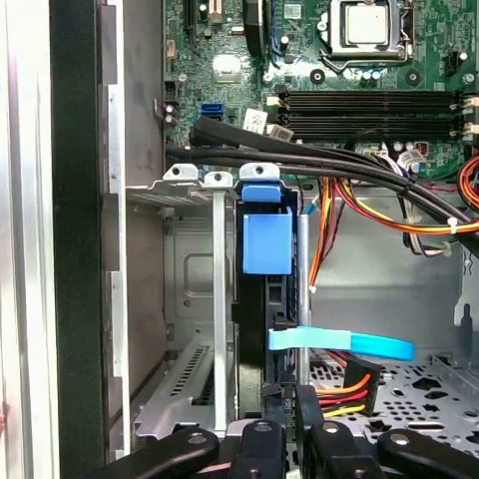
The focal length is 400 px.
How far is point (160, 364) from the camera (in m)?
0.295
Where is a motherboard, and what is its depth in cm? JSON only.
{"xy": [326, 70], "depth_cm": 30.8}
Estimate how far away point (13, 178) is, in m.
0.329
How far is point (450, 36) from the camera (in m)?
0.308
